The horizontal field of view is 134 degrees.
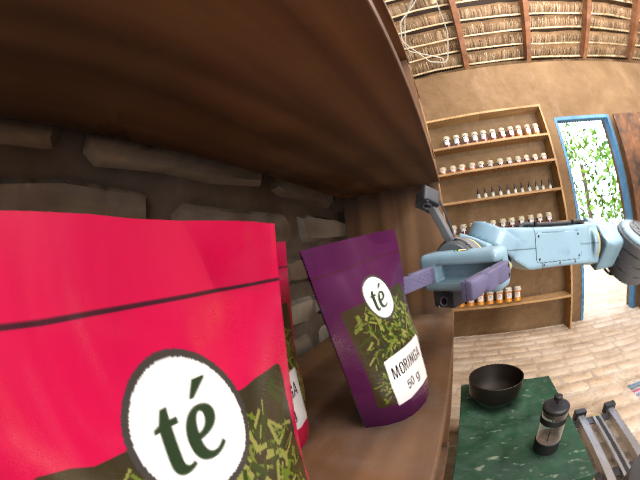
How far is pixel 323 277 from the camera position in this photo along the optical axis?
0.644 ft

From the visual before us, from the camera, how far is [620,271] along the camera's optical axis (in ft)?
0.875

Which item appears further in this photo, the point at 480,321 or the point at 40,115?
the point at 480,321

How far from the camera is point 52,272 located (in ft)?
0.114

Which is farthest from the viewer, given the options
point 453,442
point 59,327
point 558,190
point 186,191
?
point 558,190

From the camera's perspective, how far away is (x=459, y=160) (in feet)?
8.101

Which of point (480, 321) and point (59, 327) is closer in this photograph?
point (59, 327)

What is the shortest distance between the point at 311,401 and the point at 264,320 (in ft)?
0.693

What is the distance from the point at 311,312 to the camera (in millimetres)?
447

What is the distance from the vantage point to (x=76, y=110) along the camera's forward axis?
4.89 inches

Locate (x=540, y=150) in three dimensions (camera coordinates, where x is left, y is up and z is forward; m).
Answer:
(-2.229, 0.905, 2.042)

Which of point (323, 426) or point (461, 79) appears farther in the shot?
point (461, 79)

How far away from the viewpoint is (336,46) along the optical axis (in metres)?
0.131

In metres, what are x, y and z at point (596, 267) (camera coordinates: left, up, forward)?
(-0.471, -0.047, 0.296)

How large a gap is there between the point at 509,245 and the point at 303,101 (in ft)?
1.051

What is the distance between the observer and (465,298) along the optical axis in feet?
0.629

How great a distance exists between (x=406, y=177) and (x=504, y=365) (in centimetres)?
113.9

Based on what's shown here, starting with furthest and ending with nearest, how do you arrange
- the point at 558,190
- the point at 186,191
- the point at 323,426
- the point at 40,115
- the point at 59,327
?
the point at 558,190 → the point at 186,191 → the point at 323,426 → the point at 40,115 → the point at 59,327

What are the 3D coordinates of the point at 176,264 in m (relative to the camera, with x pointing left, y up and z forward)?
(0.039, -0.007, 0.067)

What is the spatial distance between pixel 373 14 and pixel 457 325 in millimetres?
2929

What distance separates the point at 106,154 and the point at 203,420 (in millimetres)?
231

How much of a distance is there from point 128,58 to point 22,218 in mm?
130

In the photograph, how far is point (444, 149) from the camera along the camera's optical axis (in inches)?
92.98
